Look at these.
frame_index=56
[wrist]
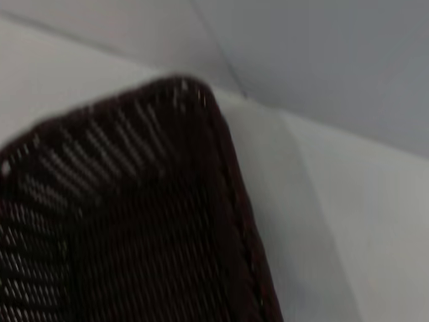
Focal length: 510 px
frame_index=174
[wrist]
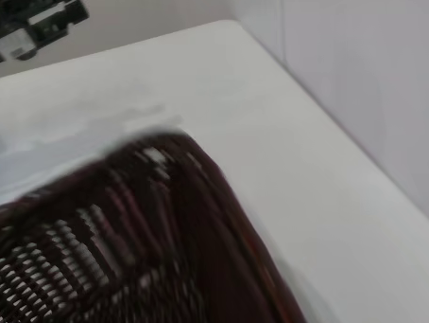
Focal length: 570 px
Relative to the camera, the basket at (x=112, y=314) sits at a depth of 0.44 m.
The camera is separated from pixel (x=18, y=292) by 0.43 m.
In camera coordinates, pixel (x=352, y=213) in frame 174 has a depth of 0.51 m.
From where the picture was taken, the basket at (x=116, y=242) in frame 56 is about 0.47 m away.
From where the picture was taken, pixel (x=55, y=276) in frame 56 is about 0.45 m away.
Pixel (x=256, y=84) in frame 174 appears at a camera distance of 0.72 m.
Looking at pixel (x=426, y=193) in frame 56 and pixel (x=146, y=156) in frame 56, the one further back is pixel (x=146, y=156) in frame 56.
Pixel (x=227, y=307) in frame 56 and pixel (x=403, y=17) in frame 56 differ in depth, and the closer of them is pixel (x=403, y=17) in frame 56.
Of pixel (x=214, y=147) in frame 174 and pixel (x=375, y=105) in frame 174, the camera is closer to pixel (x=375, y=105) in frame 174.
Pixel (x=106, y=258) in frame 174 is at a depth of 0.46 m.
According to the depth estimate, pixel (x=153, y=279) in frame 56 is 0.43 m from the camera.
